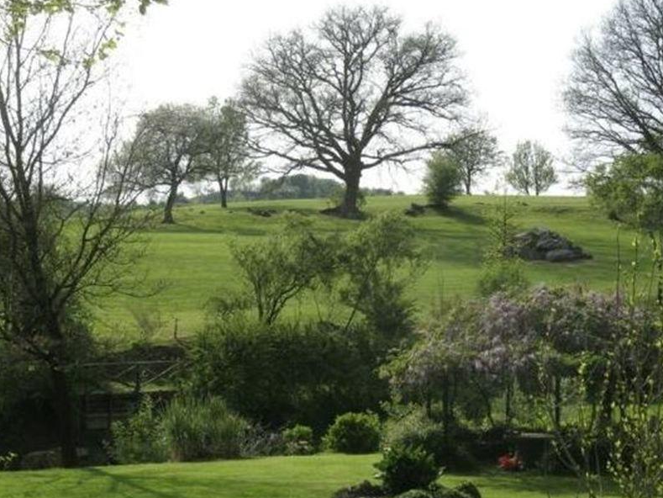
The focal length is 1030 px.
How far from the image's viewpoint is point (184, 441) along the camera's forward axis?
22356mm

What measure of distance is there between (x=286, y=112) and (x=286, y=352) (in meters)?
32.2

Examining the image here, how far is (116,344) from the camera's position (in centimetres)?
3282

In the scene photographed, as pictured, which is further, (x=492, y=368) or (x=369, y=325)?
(x=369, y=325)

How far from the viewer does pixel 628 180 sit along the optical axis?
1575 inches

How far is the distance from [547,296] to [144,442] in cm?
980

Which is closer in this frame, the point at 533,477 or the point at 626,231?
the point at 533,477

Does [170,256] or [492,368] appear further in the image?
[170,256]

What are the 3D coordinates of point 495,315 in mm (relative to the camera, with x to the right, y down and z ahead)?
(3657, 1491, 22986)

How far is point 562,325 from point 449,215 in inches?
1724

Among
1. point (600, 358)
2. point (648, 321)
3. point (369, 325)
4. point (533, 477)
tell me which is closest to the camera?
point (648, 321)

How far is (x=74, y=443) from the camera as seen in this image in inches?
952

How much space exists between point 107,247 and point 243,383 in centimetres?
776

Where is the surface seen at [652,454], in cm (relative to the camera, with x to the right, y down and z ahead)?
(174, 112, 557)

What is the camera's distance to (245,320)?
31.0 metres

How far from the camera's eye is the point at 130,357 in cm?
3278

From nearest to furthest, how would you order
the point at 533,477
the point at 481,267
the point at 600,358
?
1. the point at 600,358
2. the point at 533,477
3. the point at 481,267

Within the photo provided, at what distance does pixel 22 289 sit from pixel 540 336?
11.7 meters

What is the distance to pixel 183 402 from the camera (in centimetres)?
2672

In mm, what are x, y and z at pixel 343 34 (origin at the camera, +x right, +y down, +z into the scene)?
(694, -12622, 60842)

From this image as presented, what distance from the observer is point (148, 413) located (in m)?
24.6

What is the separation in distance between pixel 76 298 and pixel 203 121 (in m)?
40.1

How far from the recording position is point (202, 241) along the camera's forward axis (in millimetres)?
57447
